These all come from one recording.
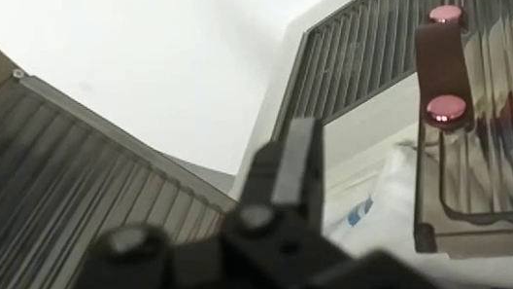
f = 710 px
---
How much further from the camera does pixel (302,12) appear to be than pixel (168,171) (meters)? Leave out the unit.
0.255
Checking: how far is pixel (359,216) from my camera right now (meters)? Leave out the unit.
0.470
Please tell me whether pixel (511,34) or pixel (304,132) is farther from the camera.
pixel (511,34)
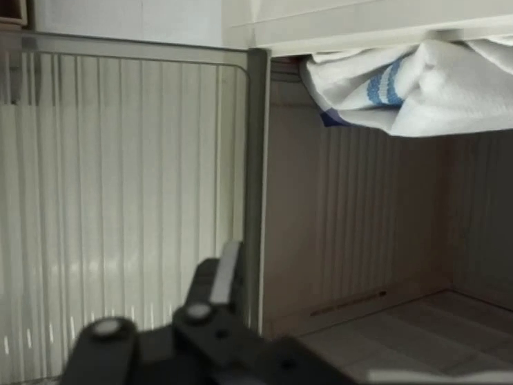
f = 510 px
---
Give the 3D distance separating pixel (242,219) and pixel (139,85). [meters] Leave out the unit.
0.105
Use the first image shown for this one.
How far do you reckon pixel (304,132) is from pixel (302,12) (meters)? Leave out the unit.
0.636
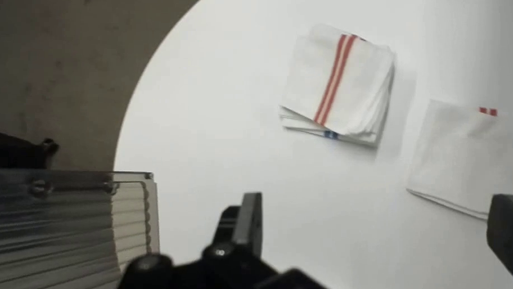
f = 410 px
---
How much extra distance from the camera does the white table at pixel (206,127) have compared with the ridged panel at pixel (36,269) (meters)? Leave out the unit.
0.477
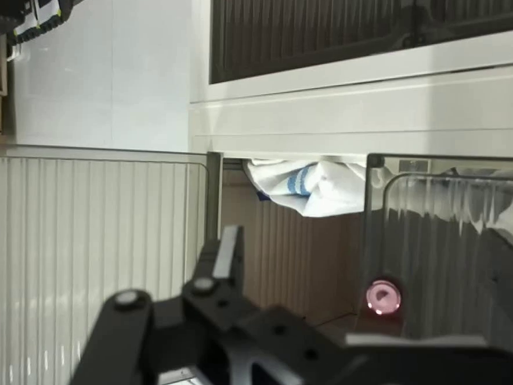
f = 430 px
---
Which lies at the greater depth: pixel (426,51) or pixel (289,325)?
pixel (426,51)
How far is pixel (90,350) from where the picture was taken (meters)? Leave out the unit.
0.092
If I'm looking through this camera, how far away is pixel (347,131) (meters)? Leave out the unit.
0.264
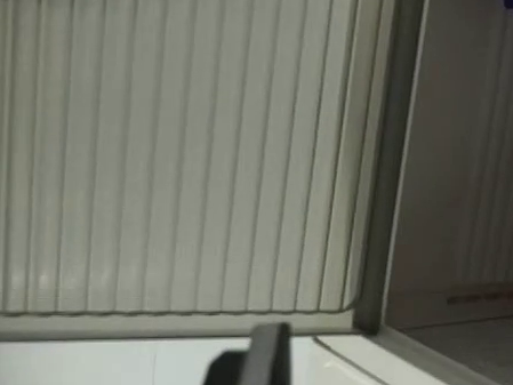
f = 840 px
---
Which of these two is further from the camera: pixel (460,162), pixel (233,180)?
pixel (460,162)
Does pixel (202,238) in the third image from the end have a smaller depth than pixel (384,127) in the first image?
No
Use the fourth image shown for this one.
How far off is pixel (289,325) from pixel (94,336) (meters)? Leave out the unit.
0.043
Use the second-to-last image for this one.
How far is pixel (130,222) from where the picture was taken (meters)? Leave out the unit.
0.367
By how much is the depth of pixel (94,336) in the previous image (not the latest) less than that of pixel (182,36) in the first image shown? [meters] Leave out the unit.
0.727
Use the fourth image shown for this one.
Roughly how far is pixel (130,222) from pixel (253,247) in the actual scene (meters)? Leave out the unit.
0.153
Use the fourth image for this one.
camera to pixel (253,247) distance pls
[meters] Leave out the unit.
0.474
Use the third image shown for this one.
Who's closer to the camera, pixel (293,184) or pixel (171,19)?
pixel (293,184)
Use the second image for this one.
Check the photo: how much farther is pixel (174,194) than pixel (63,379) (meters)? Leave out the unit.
0.224
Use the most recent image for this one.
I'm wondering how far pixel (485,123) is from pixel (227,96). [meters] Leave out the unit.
0.164
